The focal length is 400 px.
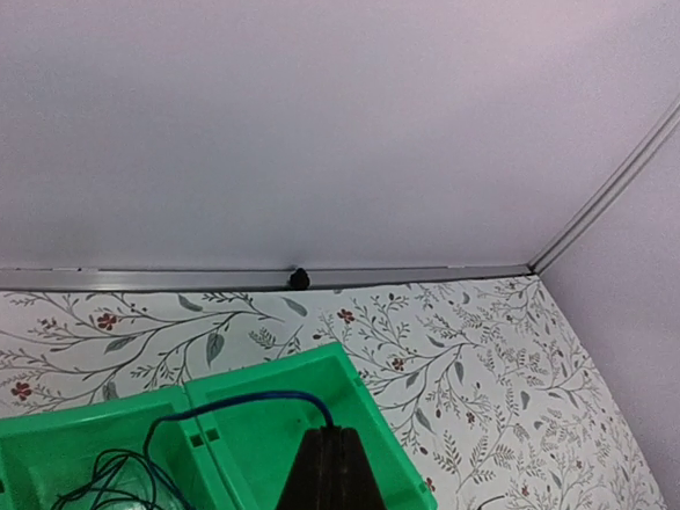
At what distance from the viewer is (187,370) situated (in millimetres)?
291

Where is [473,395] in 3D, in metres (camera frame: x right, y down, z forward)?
(0.155, 0.164, 0.423)

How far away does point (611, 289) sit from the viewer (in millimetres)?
647

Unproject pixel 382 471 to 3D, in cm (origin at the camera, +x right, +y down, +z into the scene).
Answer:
(3.1, 15.2, 25.0)

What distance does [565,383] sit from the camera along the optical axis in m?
0.529

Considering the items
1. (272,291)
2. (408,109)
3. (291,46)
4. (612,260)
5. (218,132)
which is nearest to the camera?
(291,46)

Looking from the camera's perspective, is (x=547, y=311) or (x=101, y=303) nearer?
(x=101, y=303)

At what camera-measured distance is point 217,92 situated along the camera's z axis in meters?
0.242

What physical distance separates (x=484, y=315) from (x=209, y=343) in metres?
0.391

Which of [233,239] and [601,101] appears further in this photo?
[601,101]

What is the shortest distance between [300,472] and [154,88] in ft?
0.783

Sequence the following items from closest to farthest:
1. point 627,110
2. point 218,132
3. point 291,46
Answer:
point 291,46 < point 218,132 < point 627,110

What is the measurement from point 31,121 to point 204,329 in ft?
0.714

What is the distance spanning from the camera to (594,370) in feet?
1.982

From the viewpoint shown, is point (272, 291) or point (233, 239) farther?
point (272, 291)

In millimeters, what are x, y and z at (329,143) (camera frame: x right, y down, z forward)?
(-8, -93, 319)

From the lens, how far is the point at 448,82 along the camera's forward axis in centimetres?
31.1

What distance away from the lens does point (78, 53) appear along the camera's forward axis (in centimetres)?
17.7

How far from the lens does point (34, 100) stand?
0.183 metres

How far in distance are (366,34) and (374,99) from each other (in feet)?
0.196

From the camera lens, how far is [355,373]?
0.272m

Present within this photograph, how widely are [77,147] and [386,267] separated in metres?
0.401

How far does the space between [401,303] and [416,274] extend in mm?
84
